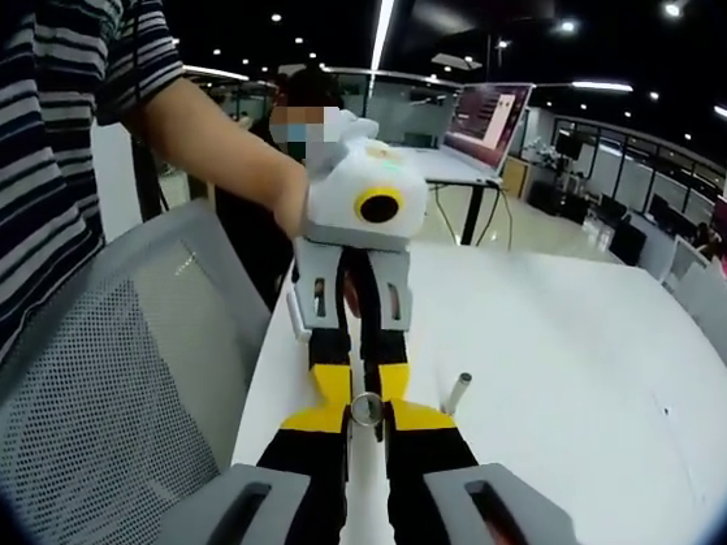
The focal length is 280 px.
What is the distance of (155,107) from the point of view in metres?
0.19

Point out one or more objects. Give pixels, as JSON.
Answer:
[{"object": "grey mesh chair", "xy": [128, 367]}, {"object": "small ring", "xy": [367, 409]}]

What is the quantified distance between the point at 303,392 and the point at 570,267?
2.221ft

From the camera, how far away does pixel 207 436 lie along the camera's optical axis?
0.624 feet

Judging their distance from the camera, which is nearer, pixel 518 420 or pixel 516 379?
pixel 518 420

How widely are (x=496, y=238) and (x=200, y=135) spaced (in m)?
3.06

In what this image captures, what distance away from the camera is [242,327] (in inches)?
11.66

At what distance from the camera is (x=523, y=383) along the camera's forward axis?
0.887ft

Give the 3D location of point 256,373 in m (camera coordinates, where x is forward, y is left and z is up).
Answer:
(0.262, 0.113, -0.107)

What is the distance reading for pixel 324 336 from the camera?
15.6 cm

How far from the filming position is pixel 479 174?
55.1 centimetres

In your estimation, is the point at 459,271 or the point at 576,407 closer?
the point at 576,407

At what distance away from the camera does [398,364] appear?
162mm

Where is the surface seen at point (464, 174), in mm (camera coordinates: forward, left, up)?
(545, -220, 213)

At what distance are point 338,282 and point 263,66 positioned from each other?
19.207 feet

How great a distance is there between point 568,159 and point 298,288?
5425 millimetres

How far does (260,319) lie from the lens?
33.1cm
